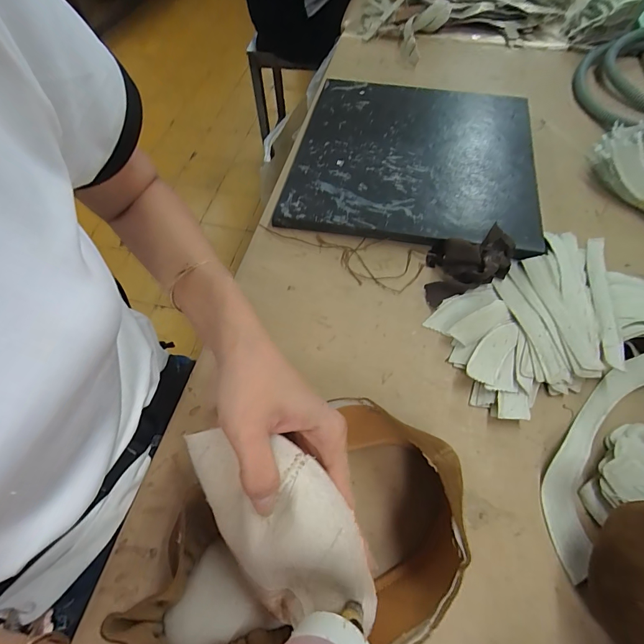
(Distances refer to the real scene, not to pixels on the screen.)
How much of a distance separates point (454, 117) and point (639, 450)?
18.19 inches

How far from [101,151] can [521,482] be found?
40.1 centimetres

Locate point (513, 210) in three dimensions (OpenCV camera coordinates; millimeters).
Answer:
(224, -131, 426)

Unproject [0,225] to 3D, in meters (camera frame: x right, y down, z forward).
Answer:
(-0.135, -0.041, 0.152)

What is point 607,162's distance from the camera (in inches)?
17.98

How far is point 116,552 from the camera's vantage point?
0.935ft

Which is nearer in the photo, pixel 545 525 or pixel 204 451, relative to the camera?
pixel 204 451

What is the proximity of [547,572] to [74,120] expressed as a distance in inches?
17.03

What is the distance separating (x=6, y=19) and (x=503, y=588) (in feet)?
1.43

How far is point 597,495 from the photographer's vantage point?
0.29 m

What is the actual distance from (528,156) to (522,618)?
1.626 ft

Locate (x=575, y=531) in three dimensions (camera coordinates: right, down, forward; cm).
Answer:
(20.0, 16.6, 28.7)

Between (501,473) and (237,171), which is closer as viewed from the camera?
(501,473)

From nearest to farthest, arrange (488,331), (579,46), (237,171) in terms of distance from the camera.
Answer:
(488,331) < (579,46) < (237,171)

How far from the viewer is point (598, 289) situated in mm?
388

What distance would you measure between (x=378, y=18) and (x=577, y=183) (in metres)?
0.50

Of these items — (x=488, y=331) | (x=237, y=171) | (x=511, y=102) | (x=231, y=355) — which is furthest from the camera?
(x=237, y=171)

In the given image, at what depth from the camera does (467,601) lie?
0.865 feet

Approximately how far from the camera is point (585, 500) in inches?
11.65

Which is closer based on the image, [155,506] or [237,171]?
[155,506]

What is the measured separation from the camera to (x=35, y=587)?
27.5 centimetres

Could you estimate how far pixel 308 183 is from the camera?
0.46m

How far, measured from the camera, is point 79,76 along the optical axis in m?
0.19
